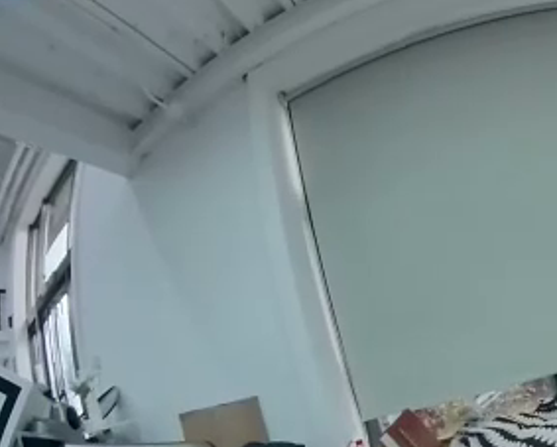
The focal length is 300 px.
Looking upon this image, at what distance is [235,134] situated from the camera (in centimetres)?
183.2

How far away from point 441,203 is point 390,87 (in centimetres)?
72.7

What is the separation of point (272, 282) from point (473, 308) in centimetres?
87.7

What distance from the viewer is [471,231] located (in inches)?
41.57

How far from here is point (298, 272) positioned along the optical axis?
1316mm

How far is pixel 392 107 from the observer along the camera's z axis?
1.471 metres

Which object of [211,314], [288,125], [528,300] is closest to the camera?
[528,300]

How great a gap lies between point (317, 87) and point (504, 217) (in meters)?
1.299

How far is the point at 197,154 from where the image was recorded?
2003 millimetres

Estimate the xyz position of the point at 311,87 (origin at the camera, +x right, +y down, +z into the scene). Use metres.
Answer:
(0.152, -0.805, 1.843)

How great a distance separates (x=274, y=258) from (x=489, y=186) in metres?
0.978

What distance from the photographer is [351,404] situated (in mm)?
1130

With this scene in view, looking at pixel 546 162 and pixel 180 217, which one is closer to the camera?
pixel 546 162

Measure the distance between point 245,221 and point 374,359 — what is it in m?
0.907

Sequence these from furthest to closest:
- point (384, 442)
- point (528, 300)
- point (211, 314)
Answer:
1. point (211, 314)
2. point (528, 300)
3. point (384, 442)

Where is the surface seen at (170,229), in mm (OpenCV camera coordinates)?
(-653, 17, 1963)

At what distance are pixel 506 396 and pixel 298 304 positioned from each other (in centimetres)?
109.7

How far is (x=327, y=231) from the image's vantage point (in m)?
1.478

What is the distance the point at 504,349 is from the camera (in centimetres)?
82.6

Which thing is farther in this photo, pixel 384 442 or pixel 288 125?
pixel 288 125

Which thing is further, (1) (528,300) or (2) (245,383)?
(2) (245,383)

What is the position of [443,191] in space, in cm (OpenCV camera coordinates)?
(68.1, -17.2, 118.0)

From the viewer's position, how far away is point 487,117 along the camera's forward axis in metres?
1.163
